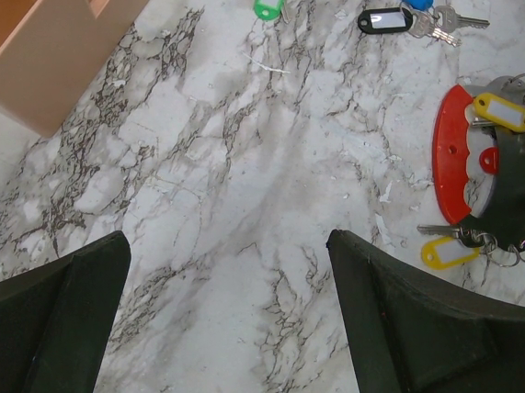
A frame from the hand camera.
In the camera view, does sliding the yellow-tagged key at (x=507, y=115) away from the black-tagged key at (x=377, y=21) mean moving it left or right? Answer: right
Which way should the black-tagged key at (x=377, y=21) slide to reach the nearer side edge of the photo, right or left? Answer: right
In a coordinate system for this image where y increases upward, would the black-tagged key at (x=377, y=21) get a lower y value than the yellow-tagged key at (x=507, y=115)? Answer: no
